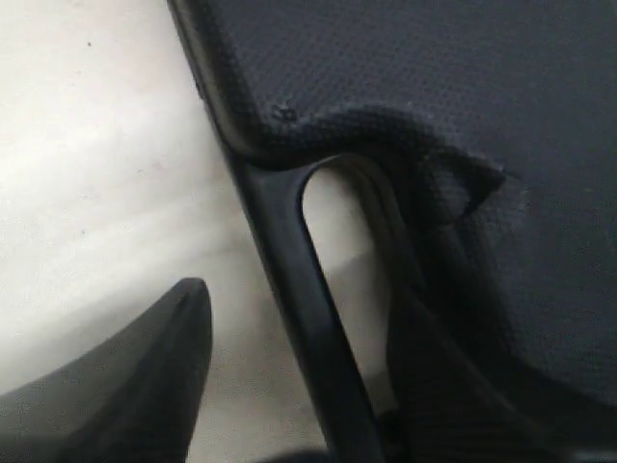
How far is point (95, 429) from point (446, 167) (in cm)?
8.4

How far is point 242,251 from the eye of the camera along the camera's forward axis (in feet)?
0.506

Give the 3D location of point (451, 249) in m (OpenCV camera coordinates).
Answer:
(0.033, 0.009, 0.109)

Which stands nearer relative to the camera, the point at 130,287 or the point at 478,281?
the point at 478,281

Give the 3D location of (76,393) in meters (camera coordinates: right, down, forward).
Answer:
(-0.031, 0.025, 0.065)

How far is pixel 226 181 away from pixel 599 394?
0.376 feet

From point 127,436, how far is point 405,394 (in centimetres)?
6.3

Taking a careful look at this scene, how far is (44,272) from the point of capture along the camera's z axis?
145 mm

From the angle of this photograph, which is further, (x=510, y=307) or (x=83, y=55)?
(x=83, y=55)

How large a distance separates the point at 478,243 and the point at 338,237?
0.060m

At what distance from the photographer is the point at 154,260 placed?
0.151 m

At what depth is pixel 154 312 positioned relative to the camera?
95mm

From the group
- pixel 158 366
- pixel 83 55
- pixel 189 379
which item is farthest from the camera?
pixel 83 55

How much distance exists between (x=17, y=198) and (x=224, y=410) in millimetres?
91

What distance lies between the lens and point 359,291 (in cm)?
16.1

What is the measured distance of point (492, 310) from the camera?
107 millimetres

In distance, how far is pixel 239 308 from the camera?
154mm

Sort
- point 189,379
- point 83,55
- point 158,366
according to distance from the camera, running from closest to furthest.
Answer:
point 158,366 → point 189,379 → point 83,55

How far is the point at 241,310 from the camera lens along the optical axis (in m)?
0.155

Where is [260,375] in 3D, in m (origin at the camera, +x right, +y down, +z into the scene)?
(-0.015, 0.054, 0.156)

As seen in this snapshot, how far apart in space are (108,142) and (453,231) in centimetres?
10.6

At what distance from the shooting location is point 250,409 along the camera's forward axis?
0.507ft
